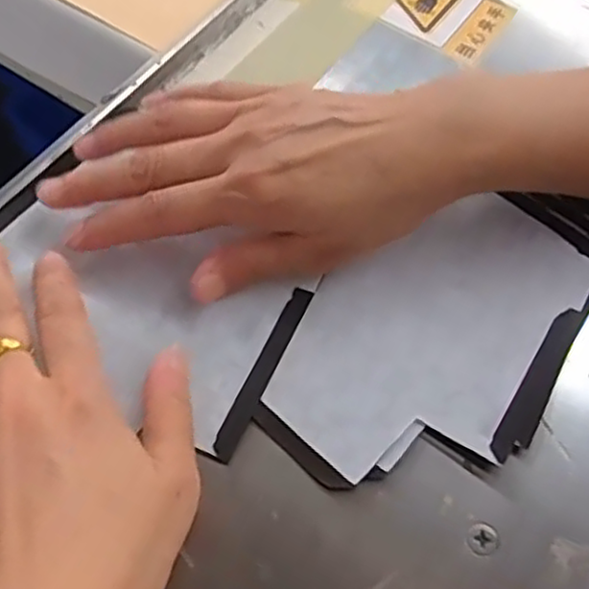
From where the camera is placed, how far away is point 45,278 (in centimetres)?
28.2

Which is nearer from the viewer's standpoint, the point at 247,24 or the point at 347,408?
the point at 347,408

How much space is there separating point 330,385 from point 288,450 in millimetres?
32

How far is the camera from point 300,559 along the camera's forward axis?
25.6cm

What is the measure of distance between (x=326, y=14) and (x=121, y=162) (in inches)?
6.89

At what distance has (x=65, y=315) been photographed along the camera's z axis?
0.866 feet

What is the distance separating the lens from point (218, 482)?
0.268 meters

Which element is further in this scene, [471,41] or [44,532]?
[471,41]

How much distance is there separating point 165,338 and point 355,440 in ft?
0.293

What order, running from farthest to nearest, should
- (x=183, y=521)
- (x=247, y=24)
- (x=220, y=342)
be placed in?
(x=247, y=24) → (x=220, y=342) → (x=183, y=521)

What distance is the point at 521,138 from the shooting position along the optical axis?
285 mm

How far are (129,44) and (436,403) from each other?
427mm

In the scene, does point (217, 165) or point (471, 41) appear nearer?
point (217, 165)

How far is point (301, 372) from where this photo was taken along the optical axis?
28.8 centimetres

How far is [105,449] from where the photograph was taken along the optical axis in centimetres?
23.3

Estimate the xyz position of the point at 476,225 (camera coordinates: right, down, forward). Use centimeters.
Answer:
(8.6, -3.2, 32.9)

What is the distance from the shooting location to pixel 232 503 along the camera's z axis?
10.43 inches

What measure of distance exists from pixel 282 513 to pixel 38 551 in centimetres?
9.1

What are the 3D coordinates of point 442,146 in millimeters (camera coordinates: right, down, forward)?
(60, -60, 282)

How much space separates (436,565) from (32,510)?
0.144 metres

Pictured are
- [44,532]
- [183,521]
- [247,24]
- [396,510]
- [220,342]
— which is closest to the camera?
[44,532]

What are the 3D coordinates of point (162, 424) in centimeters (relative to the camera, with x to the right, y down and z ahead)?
(-4.8, 4.7, 25.5)

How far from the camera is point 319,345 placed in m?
0.294
